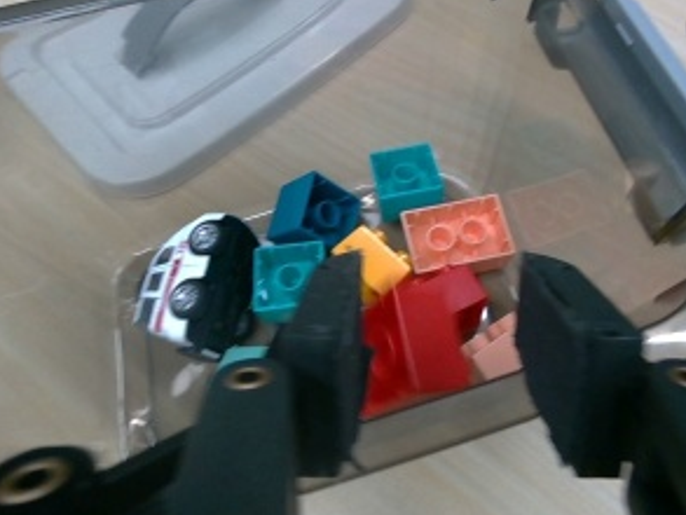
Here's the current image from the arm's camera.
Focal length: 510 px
### what is distance of the red brick at pixel column 429, row 331 to the camera
[cm] Format: JSON
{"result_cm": 20.4}

### The spot at column 502, row 401 is how far from the camera, in cm? Format: JSON
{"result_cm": 10.3}

### i need the depth for the spot at column 85, row 244
[cm] Format: JSON
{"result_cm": 28.8}

### What's the front-to-back distance from the spot at column 633, row 127 to the small toy car at pixel column 193, row 282, relative to the camera, in cm? Format: JSON
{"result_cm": 8.1}

### How far away from the viewer does the orange brick at pixel column 460, row 232 sit, in cm? Format: JSON
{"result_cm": 23.7}

### What distance is the spot at column 345, row 73 from the camera at, in cm? Format: JSON
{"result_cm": 31.9}

